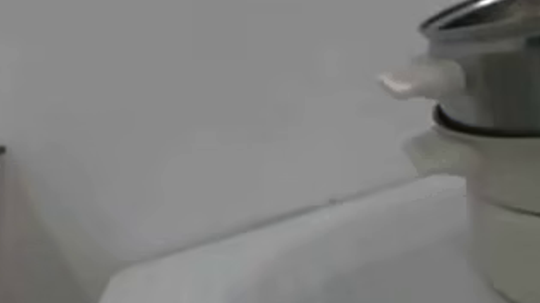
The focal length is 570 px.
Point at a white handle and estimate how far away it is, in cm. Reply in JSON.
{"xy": [434, 79], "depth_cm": 38.5}
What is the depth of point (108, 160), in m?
0.77
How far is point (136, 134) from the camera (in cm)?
75.3
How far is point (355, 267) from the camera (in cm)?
57.4
